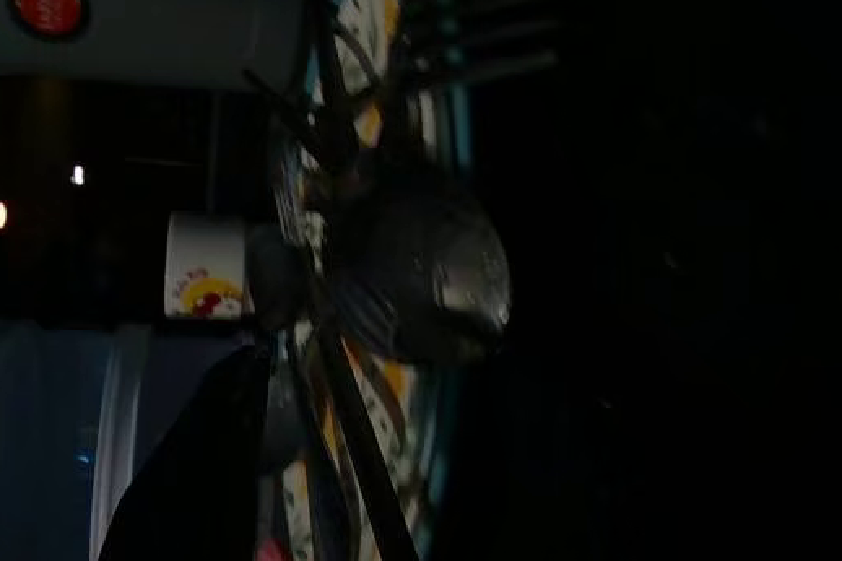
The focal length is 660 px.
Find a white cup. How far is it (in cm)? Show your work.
Position in the image: (205, 270)
Edges: (206, 217), (206, 319)
Apparent span = 319 − 217 = 102 px
Physical span ≈ 7.9 cm
Distance = focal length × physical span / apparent span = 660 × 7.9 / 102 = 51.1 cm
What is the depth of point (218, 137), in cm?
58.2
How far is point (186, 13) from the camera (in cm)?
41.7
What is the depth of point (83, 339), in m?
0.555
